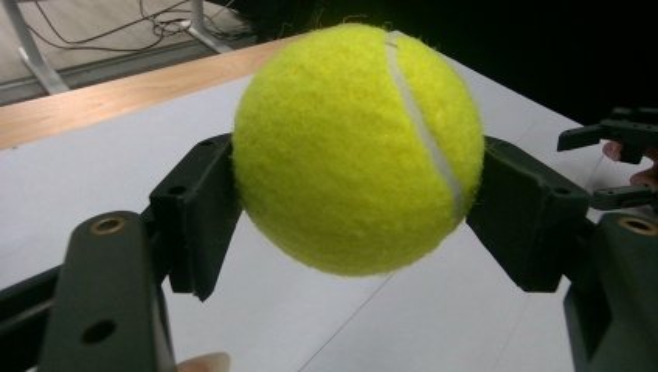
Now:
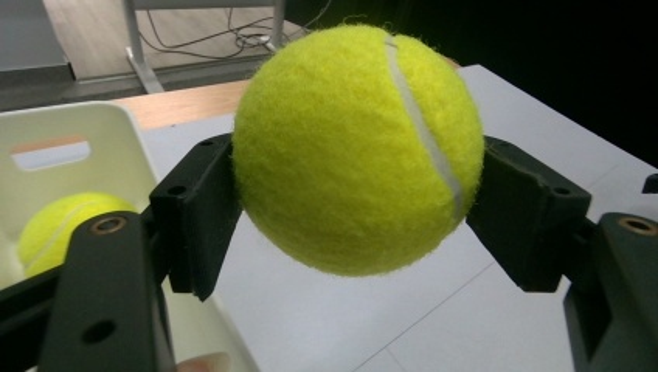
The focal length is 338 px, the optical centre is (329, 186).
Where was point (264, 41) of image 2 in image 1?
[185, 26]
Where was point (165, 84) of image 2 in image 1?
[73, 86]
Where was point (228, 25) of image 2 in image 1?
[141, 12]
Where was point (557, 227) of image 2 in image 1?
on the gripper
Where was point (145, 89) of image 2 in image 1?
[48, 94]
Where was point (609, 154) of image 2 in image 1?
[528, 111]
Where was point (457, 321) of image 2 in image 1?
[369, 335]
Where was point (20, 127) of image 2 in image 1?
out of view
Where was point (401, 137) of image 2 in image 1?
moved
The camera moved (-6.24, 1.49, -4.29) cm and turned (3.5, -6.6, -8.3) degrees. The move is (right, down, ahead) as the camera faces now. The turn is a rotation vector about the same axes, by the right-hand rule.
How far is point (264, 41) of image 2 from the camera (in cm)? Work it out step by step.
Match in image 1: (185, 26)
Lens distortion: small
With the camera's turn undone = (185, 26) rotated by (-3.5, 6.6, 8.3) degrees = (253, 41)
Disparity in x = 253 - 264 = -11 px
Pixels from centre = 253 - 329 = -76 px
Depth = (focal length * move right - pixels from centre * move ahead) / disparity = (338 * (-6.24) - (-76) * (-4.29)) / (-11) = (-2109.12 - 326.04) / (-11) = -2435.16 / (-11) = 221.4 cm
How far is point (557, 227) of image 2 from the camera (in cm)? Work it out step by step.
Match in image 1: it moves with the camera, so can't triangulate
Depth by eye ≈ 7.6 cm
